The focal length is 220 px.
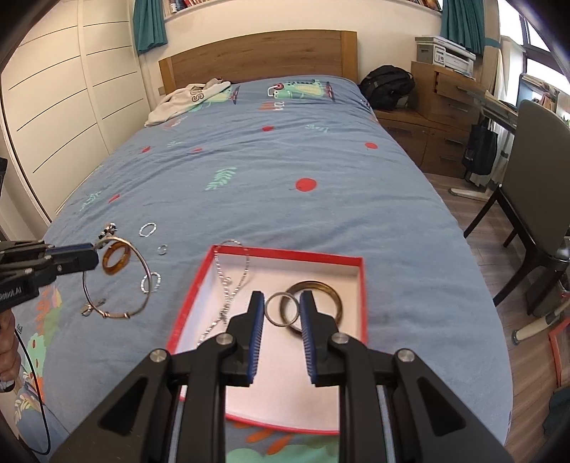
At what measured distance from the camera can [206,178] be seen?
0.498 metres

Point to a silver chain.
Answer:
(226, 284)

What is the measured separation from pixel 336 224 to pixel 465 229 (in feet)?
3.848

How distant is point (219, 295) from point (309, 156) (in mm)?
415

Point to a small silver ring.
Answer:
(274, 320)

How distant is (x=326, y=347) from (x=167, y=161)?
72.4 centimetres

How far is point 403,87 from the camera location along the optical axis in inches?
39.86

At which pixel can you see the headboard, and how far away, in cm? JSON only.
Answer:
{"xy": [257, 57], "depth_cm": 118.4}

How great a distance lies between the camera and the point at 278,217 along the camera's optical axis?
0.378 m

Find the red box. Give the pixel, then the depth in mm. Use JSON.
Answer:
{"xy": [362, 281], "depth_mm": 242}

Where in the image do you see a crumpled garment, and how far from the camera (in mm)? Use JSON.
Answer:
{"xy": [189, 100], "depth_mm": 1088}

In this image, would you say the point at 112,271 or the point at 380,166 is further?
the point at 380,166

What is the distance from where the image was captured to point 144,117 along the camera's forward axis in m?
1.480

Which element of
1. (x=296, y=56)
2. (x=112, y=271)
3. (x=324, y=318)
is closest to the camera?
(x=324, y=318)

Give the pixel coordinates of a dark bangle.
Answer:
[335,297]

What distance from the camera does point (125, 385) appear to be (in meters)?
0.046

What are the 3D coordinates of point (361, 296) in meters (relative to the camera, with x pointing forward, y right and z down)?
(0.234, 0.091, 0.064)

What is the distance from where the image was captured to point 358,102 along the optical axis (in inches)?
39.17

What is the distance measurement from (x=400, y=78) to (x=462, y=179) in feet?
3.120

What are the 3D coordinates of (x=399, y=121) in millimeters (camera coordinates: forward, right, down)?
(1142, 783, -787)

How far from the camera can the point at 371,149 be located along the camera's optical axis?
1.852ft

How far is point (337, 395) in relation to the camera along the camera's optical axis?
18.3 cm

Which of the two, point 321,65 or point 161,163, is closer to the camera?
point 161,163
